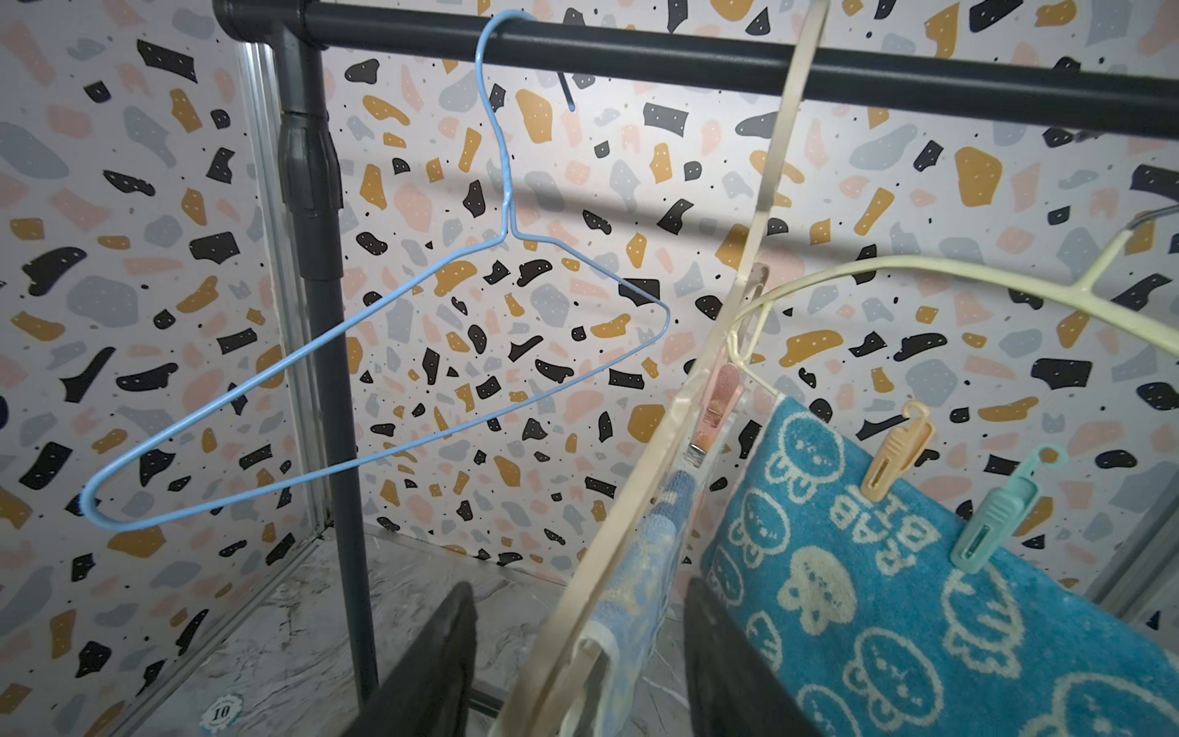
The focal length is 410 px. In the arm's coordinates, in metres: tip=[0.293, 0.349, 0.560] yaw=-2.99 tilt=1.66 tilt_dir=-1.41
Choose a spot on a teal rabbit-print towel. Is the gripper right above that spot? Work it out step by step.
Teal rabbit-print towel: pixel (894, 607)
Spot straight below the gripper: (583, 607)
Error right in the image ≈ 0.206 m
Error up in the image ≈ 0.119 m
Image right, in the arm's axes = (cos(yaw), sin(yaw)) = (cos(-2.99), sin(-2.99)) = (-0.989, -0.151)
Image up, in the arm's axes = (-sin(yaw), cos(yaw)) = (0.151, -0.989)
Move = error right × image right + error up × image up = 0.206 × (-0.989, -0.151) + 0.119 × (0.151, -0.989) = (-0.186, -0.149) m
New position = tip + move = (0.293, 0.349) + (-0.186, -0.149) = (0.107, 0.200) m
Distance to move = √((-0.186)² + (-0.149)²) = 0.238 m
Lined up (within 0.02 m)? 0.238 ≥ 0.02, so no
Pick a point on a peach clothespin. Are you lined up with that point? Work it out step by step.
Peach clothespin: pixel (894, 456)
Spot straight below the gripper: (583, 607)
Error right in the image ≈ 0.196 m
Error up in the image ≈ 0.148 m
Image right, in the arm's axes = (cos(yaw), sin(yaw)) = (cos(-2.99), sin(-2.99)) = (-0.989, -0.151)
Image up, in the arm's axes = (-sin(yaw), cos(yaw)) = (0.151, -0.989)
Move = error right × image right + error up × image up = 0.196 × (-0.989, -0.151) + 0.148 × (0.151, -0.989) = (-0.171, -0.176) m
New position = tip + move = (0.293, 0.349) + (-0.171, -0.176) = (0.122, 0.173) m
Distance to move = √((-0.171)² + (-0.176)²) = 0.245 m
Lined up (within 0.02 m)? 0.245 ≥ 0.02, so no
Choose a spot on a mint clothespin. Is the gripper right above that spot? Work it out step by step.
Mint clothespin: pixel (1001, 510)
Spot straight below the gripper: (583, 607)
Error right in the image ≈ 0.217 m
Error up in the image ≈ 0.100 m
Image right, in the arm's axes = (cos(yaw), sin(yaw)) = (cos(-2.99), sin(-2.99)) = (-0.989, -0.151)
Image up, in the arm's axes = (-sin(yaw), cos(yaw)) = (0.151, -0.989)
Move = error right × image right + error up × image up = 0.217 × (-0.989, -0.151) + 0.100 × (0.151, -0.989) = (-0.200, -0.132) m
New position = tip + move = (0.293, 0.349) + (-0.200, -0.132) = (0.093, 0.217) m
Distance to move = √((-0.200)² + (-0.132)²) = 0.240 m
Lined up (within 0.02 m)? 0.240 ≥ 0.02, so no
